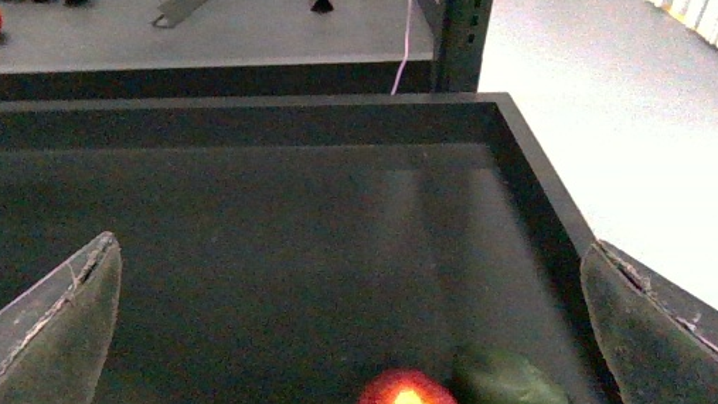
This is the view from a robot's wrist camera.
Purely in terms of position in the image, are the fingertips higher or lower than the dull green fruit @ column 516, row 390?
higher
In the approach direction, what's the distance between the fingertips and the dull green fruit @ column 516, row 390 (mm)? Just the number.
206
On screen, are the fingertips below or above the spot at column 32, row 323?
above
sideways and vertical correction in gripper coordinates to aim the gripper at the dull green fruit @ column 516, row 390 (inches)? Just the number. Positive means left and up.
-6.2, -13.0
